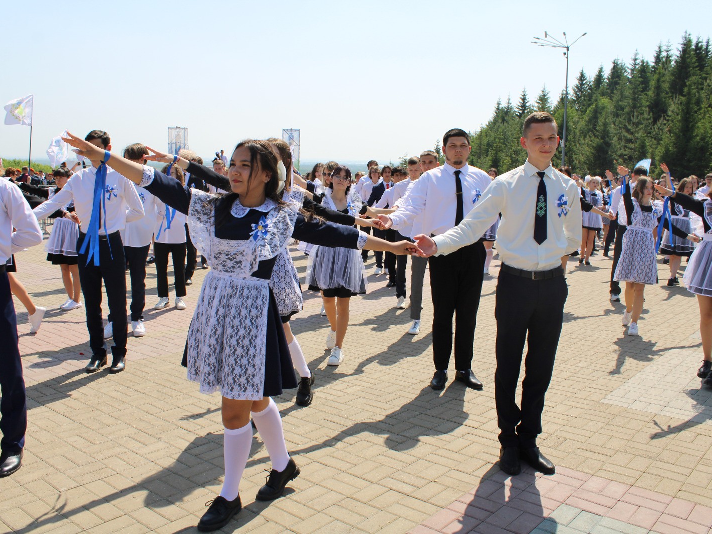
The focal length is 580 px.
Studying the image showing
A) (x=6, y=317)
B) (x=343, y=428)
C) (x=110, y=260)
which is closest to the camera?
(x=6, y=317)

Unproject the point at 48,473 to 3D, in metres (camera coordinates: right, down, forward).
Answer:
(-2.11, 1.42, 3.96)

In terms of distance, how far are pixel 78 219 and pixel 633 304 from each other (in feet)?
24.3

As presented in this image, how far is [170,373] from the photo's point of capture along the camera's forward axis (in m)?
6.20

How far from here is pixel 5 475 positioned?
389cm

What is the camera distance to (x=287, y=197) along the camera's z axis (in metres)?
3.84

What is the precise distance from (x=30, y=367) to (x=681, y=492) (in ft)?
20.4

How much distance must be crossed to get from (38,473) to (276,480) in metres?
1.70

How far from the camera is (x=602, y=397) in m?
5.59

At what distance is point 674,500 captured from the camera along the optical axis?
367 cm

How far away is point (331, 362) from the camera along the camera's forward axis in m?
6.49

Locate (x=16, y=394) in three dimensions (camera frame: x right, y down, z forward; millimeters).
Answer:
(-2376, 892, 4035)

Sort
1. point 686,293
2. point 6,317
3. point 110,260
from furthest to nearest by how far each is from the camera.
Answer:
point 686,293 → point 110,260 → point 6,317

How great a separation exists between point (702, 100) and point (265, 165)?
62395 mm

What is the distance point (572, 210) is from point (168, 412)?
12.3 feet

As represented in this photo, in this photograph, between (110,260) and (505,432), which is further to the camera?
(110,260)

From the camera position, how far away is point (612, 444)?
4.52 meters

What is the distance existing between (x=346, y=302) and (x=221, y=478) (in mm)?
2903

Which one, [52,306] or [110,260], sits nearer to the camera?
[110,260]

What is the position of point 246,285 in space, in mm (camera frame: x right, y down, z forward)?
(-633, 108, 3344)

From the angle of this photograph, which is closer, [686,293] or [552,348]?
[552,348]

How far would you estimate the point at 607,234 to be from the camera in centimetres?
1808

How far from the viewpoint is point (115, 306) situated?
623 cm
